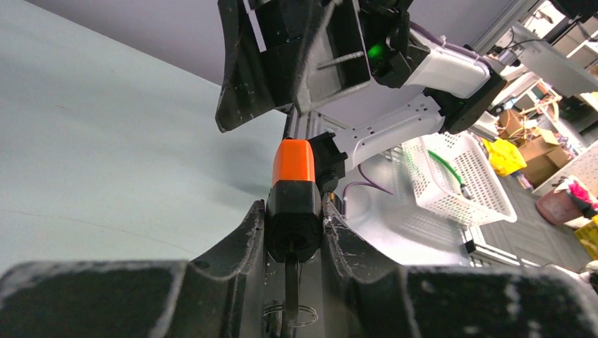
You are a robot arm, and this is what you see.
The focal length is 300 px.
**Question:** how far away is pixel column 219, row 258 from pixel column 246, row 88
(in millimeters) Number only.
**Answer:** 187

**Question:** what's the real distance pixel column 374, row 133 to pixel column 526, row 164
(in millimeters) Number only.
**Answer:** 3396

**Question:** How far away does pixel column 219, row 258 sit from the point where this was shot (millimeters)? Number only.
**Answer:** 77

